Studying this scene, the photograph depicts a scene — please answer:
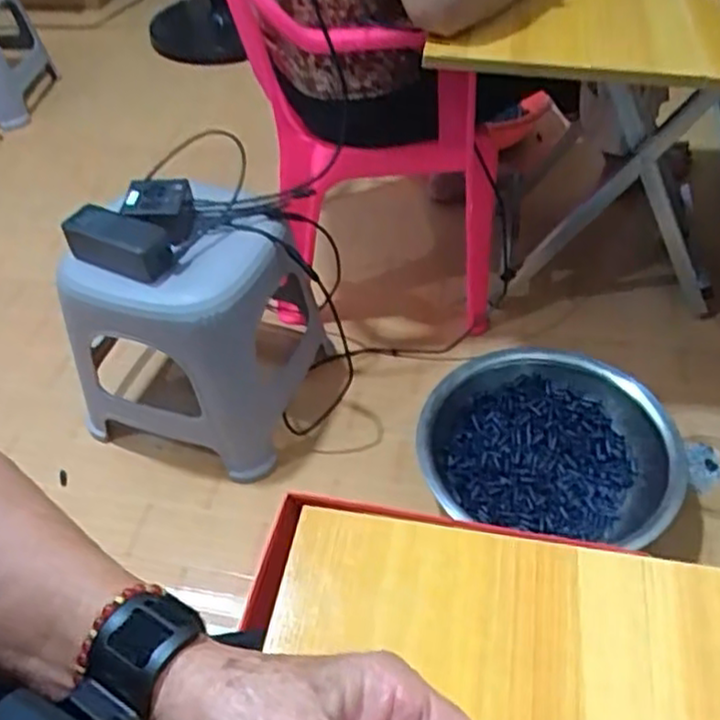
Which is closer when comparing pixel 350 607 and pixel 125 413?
pixel 350 607

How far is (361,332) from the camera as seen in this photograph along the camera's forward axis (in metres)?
1.22

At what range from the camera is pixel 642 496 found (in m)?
1.00

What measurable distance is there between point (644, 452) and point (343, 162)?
597 mm

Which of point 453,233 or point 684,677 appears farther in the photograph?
point 453,233

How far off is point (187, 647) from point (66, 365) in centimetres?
101.2

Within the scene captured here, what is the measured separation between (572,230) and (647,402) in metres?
0.32

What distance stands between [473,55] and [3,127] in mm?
1436

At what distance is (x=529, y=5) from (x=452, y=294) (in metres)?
0.48

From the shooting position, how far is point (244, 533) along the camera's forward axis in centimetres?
102.3

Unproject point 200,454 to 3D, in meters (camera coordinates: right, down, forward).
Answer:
(-0.238, 0.141, 1.066)

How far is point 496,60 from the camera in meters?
0.79

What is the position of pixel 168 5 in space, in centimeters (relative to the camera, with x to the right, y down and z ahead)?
(-63.6, -117.7, 237.8)

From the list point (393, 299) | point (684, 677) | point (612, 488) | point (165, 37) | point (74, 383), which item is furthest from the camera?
point (165, 37)

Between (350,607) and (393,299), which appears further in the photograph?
(393,299)

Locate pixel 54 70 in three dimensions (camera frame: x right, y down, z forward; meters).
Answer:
(-0.818, -0.776, 1.919)

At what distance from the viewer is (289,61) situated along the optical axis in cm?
98.0

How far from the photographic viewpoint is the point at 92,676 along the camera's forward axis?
0.980 feet

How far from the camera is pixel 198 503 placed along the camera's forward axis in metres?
1.05

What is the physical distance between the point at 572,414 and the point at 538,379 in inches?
2.74

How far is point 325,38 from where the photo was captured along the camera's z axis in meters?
0.84

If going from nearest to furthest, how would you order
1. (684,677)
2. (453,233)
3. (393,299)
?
(684,677)
(393,299)
(453,233)

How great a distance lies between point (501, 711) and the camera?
0.34 meters
